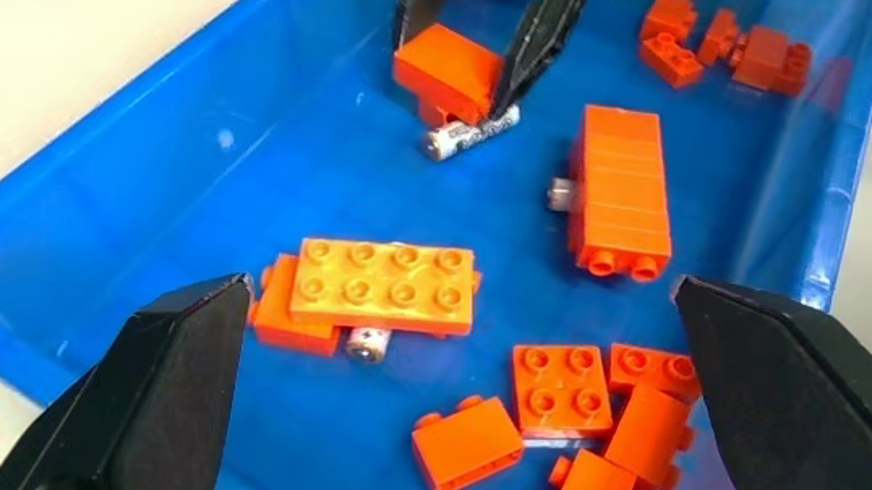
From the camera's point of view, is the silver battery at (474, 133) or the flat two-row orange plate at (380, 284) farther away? silver battery
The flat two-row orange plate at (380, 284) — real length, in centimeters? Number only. 5.9
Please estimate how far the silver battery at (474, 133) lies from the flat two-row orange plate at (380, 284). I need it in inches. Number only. 3.7
